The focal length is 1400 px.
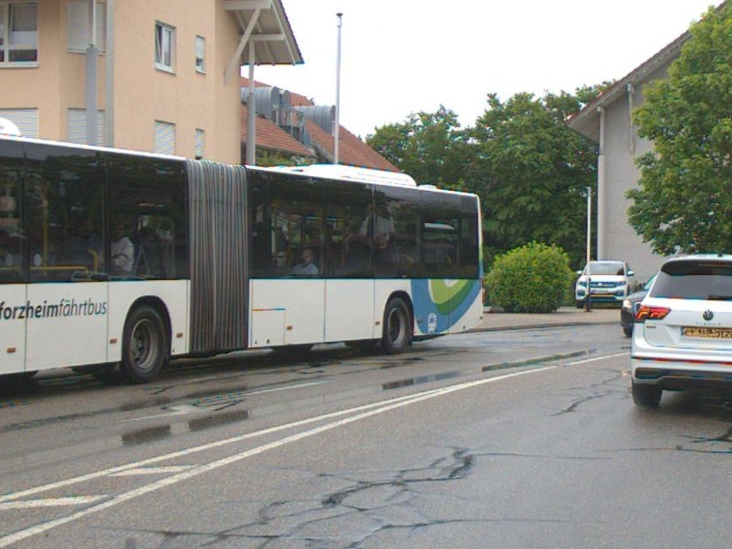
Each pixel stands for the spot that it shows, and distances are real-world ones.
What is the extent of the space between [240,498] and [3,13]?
31669 mm

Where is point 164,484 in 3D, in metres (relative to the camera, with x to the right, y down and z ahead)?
(-1.37, 1.37, 9.74)

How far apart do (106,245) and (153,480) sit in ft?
27.9

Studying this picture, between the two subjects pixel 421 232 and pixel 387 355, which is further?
pixel 421 232

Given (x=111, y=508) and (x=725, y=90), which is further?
(x=725, y=90)

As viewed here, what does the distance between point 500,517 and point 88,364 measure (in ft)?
29.5

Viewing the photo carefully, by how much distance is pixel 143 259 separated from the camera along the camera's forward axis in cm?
1783

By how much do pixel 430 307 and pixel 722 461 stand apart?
43.4 ft

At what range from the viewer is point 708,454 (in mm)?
11549

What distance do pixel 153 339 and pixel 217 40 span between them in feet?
99.4

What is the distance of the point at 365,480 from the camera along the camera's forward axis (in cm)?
1008

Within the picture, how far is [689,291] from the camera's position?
1401 cm

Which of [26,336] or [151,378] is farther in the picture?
[151,378]

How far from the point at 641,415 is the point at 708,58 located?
3585 cm

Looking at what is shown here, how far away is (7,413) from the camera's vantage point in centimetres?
1438

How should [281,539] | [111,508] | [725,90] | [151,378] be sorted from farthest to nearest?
[725,90], [151,378], [111,508], [281,539]

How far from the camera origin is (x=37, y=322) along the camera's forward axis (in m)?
15.8

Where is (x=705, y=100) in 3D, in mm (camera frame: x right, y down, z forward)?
(11826, -5785, 47984)

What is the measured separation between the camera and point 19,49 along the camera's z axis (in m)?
38.5

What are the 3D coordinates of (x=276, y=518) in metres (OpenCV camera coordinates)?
(-0.54, 1.41, 8.57)

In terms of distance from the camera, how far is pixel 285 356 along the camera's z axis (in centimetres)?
2309

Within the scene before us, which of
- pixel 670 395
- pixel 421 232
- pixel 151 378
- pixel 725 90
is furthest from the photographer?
pixel 725 90

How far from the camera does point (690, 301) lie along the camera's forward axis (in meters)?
14.0
